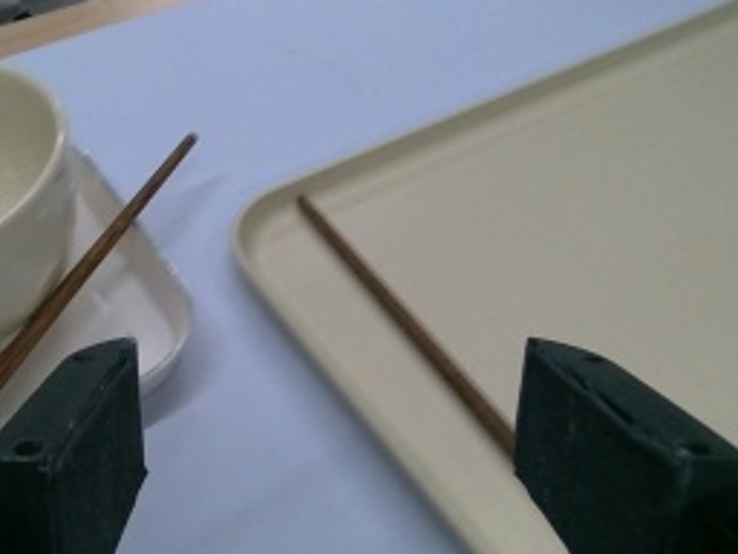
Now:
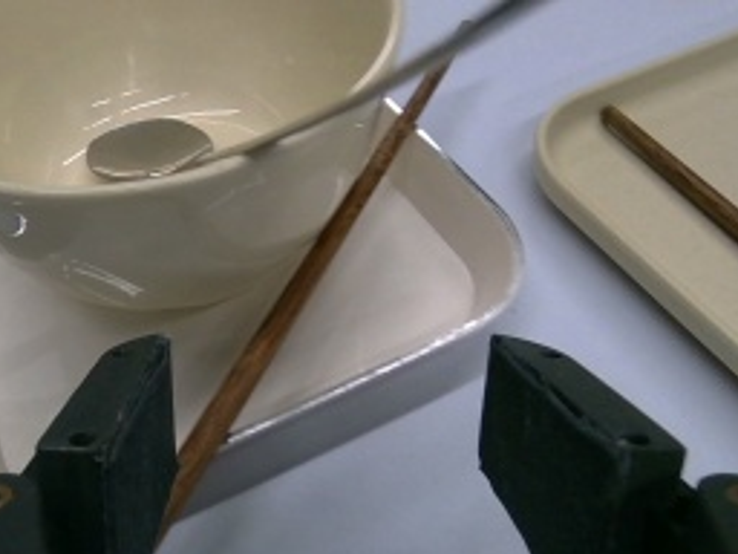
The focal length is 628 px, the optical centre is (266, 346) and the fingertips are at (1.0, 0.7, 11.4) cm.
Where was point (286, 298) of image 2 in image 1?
out of view
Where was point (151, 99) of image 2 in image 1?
out of view
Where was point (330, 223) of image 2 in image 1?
[42, 305]
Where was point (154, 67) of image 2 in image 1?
out of view
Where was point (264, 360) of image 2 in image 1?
out of view
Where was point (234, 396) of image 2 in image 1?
out of view
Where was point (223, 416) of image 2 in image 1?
out of view
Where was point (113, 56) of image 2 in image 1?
out of view
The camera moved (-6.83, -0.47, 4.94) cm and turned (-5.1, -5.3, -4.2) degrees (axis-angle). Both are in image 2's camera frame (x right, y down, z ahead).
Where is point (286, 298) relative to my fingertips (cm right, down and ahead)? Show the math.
In image 1: out of view, so can't triangulate
Depth ≈ 14.6 cm
Right of the camera = (x - centre x) · depth / focal length = (286 - 266) · 14.6 / 628 = 0.5 cm
Down from the camera = (y - centre y) · depth / focal length = (298 - 346) · 14.6 / 628 = -1.1 cm
Offset = (right, down, depth) - fingertips = (0.5, -1.1, 14.6) - (1.0, 0.7, 11.4) = (-0.5, -1.8, 3.2) cm
Would the fingertips close on that exact spot? no
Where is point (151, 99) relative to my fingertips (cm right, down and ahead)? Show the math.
In image 1: out of view, so can't triangulate
Depth ≈ 20.0 cm
Right of the camera = (x - centre x) · depth / focal length = (151 - 266) · 20.0 / 628 = -3.7 cm
Down from the camera = (y - centre y) · depth / focal length = (99 - 346) · 20.0 / 628 = -7.9 cm
Offset = (right, down, depth) - fingertips = (-3.7, -7.9, 20.0) - (1.0, 0.7, 11.4) = (-4.7, -8.6, 8.6) cm
Would the fingertips close on that exact spot? no
